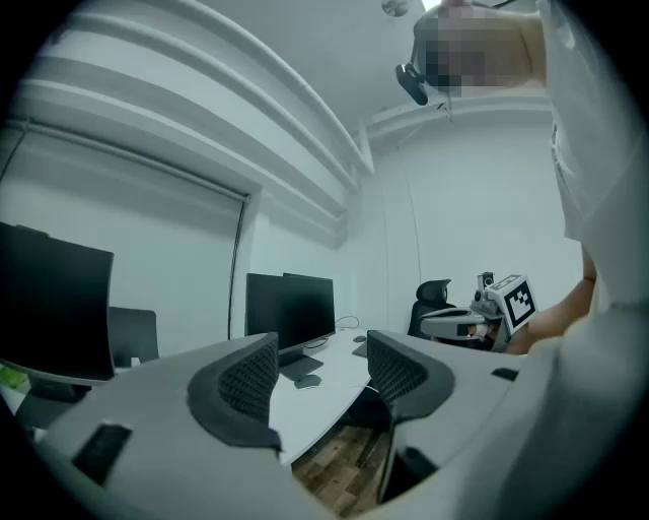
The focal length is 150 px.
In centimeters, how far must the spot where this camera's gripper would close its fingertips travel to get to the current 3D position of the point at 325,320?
76.8

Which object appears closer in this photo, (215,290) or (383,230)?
(215,290)

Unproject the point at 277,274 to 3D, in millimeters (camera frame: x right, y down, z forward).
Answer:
(-352, 120, 1065)

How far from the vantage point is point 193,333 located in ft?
2.237

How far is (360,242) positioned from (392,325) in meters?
0.931

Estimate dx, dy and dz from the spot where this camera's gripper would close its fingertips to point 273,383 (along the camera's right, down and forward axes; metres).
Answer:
(-0.041, 0.026, -0.032)

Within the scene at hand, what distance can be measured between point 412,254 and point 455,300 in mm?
573

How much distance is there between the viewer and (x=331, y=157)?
1.009 meters

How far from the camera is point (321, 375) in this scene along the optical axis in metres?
0.592

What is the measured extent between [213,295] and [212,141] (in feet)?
3.150

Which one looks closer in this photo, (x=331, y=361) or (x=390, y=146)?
(x=331, y=361)

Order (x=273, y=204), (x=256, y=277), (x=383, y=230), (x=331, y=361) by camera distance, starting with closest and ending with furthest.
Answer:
1. (x=256, y=277)
2. (x=331, y=361)
3. (x=273, y=204)
4. (x=383, y=230)

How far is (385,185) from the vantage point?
1.657 m

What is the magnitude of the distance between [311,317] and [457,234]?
1.437 m

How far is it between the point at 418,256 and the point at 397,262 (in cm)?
21.2

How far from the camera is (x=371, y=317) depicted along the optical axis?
144.6 cm

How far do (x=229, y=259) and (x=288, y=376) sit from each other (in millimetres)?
807

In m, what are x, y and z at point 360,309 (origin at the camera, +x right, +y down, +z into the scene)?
(0.353, 0.533, 1.529)

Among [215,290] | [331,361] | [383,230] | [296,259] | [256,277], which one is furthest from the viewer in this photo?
[383,230]

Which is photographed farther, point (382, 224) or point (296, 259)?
point (382, 224)

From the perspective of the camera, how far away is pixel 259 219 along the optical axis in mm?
930

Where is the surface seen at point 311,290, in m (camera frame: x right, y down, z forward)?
(-0.077, 0.172, 0.786)

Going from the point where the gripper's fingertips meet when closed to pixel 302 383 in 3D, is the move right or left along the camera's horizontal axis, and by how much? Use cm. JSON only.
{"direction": "left", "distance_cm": 10.2}

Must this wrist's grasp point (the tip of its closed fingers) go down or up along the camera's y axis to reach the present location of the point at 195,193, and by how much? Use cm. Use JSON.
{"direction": "up", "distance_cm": 46.7}

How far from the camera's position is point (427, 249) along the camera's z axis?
1.289 meters

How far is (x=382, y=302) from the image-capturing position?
1421 mm

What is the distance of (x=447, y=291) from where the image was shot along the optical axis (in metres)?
1.114
